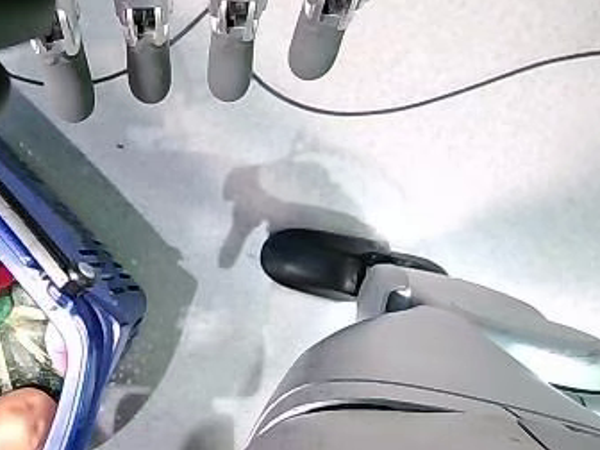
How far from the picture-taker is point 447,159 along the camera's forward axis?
689 mm

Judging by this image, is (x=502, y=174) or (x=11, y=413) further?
(x=502, y=174)

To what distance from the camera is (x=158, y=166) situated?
0.67 m

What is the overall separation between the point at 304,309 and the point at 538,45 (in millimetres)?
385

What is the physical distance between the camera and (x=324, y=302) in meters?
0.69

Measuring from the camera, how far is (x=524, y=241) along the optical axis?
27.10 inches

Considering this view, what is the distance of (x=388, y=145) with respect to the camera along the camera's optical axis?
0.69m

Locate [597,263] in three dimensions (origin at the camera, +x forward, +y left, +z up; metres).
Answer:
(0.688, -0.306, -0.041)

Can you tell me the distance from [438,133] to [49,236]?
1.586ft

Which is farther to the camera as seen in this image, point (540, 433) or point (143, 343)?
point (143, 343)

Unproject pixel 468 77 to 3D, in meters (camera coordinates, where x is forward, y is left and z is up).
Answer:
(0.686, -0.180, 0.163)

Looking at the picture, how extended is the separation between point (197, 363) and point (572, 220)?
0.44 meters

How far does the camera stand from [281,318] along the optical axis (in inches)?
26.99

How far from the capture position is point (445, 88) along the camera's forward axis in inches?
26.94

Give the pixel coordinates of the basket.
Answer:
[84,286]

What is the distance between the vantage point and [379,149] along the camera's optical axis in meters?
0.69

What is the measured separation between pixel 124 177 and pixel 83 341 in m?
0.39

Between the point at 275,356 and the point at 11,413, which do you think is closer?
the point at 11,413
